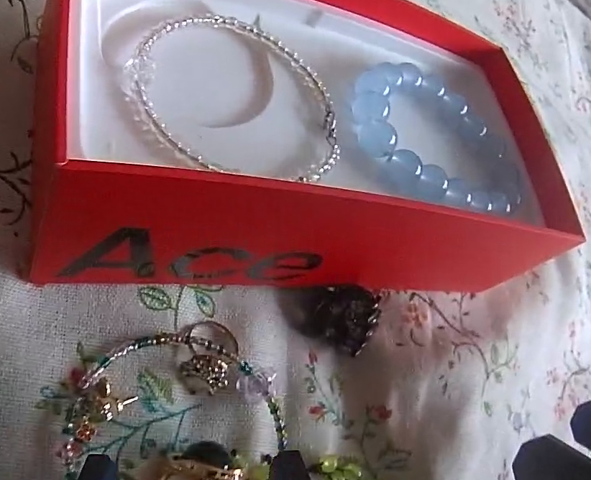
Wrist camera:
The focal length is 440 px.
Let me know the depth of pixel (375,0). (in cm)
The camera is 17.8 cm from pixel (375,0).
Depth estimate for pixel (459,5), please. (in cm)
It's about 38.9 cm away.
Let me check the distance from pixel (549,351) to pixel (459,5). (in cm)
28.6 cm or so.
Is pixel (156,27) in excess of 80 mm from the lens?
yes
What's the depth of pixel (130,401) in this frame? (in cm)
That's 13.0 cm.
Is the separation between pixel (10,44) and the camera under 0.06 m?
no
